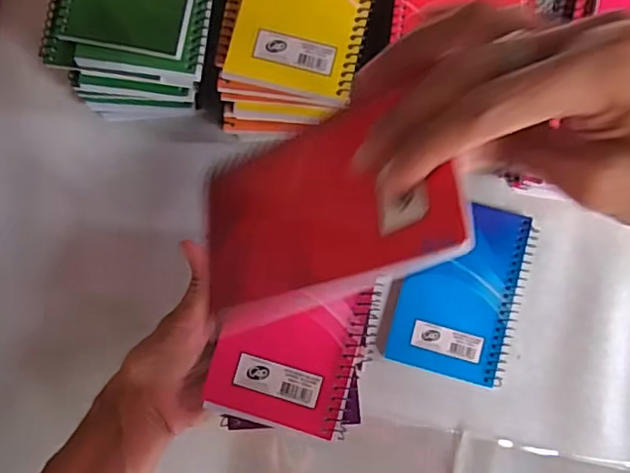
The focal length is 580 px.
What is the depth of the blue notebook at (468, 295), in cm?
43.1
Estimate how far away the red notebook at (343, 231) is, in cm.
24.4
